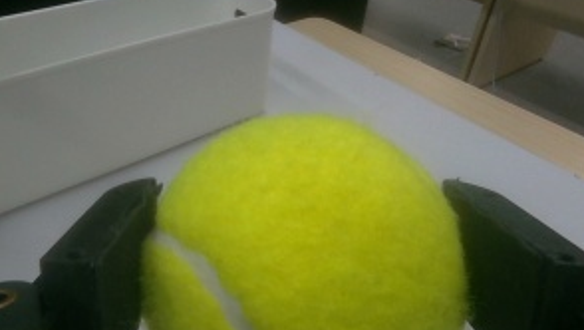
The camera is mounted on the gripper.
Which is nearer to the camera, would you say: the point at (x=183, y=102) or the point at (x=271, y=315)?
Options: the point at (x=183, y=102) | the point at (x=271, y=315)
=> the point at (x=271, y=315)
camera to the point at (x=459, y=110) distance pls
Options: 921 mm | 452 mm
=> 452 mm
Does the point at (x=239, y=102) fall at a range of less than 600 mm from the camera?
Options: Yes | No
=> Yes
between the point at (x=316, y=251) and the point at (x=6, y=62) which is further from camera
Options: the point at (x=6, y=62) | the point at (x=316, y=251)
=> the point at (x=6, y=62)
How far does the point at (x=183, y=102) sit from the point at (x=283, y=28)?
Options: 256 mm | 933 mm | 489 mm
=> 256 mm
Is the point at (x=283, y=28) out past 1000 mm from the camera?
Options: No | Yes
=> No
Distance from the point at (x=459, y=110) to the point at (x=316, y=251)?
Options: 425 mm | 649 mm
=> 425 mm
